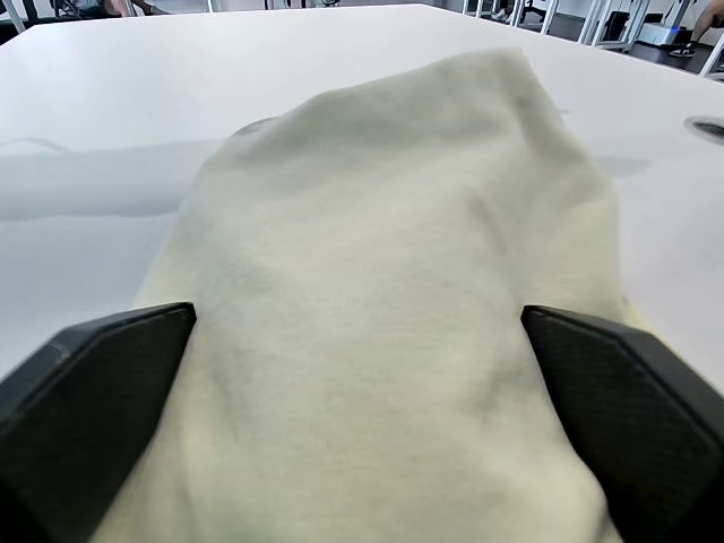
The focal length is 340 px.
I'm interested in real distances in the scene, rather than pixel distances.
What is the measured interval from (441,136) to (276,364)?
0.329 feet

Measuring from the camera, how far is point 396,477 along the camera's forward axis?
2.38 inches

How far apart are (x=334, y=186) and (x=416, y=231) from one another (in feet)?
0.124

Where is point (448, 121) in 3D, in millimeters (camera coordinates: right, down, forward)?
(32, -63, 127)

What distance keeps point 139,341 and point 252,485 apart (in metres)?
0.039

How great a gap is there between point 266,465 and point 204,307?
4.7cm

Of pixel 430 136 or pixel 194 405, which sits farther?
pixel 430 136

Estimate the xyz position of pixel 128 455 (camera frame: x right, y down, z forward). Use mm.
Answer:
(-49, 34, 71)

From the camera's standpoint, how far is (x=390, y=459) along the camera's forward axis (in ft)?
0.202

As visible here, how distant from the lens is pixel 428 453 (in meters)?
0.062

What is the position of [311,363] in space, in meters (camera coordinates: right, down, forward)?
(-0.011, 0.015, 0.071)

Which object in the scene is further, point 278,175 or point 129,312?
point 278,175

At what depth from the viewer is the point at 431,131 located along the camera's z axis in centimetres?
12.6

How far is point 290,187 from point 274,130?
32 mm

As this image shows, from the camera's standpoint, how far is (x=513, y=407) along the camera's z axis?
7.3 centimetres

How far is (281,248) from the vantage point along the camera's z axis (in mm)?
95

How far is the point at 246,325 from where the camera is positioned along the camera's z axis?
82mm

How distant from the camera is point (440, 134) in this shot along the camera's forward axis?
12.5cm

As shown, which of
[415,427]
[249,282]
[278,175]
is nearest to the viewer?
[415,427]

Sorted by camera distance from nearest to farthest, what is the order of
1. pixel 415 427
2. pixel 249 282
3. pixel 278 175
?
1. pixel 415 427
2. pixel 249 282
3. pixel 278 175

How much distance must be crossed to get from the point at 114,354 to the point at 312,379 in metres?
0.039

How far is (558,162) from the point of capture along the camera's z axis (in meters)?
0.132
